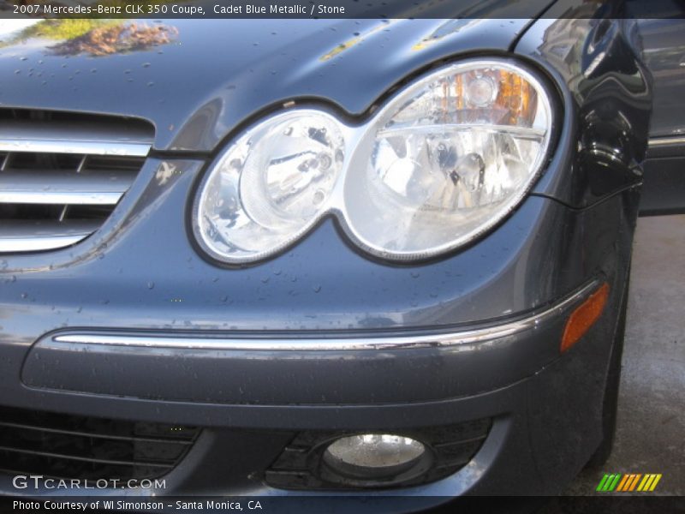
Need to know how long the fog light opening is before moving on. Round it. Approximately 13cm.
